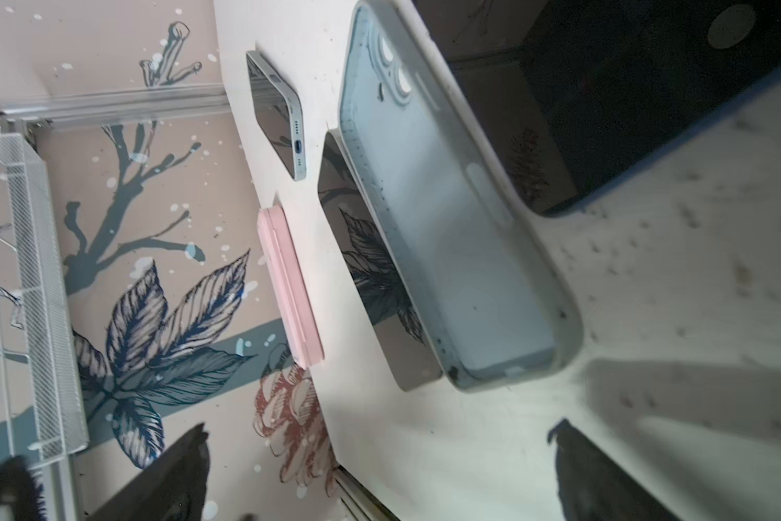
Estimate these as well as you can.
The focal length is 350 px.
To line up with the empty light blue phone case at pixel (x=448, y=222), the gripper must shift right.
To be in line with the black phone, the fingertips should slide 0.3 inches to the left.
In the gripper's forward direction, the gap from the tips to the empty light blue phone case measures 2.9 inches.
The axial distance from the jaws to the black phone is 4.8 inches.
